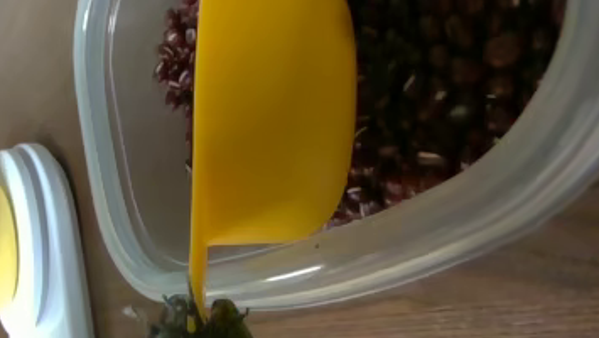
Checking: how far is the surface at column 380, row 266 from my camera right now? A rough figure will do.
0.10 meters.

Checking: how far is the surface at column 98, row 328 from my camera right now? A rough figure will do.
0.36 meters.

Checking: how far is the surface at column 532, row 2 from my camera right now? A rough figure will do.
0.11 meters.

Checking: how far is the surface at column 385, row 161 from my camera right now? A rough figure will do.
0.14 meters.

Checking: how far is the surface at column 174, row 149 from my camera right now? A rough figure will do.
0.19 meters.

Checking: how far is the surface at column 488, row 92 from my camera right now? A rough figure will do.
0.11 meters.

